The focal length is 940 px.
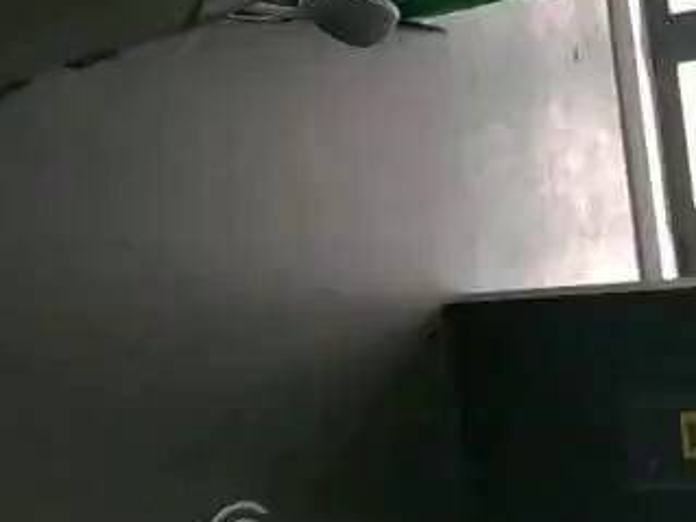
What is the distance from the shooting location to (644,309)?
1.414 feet

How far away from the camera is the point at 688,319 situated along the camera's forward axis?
1.367 feet

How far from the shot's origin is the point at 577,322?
0.45 meters

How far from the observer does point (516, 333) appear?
47.6 centimetres

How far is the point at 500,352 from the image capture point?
48.2cm
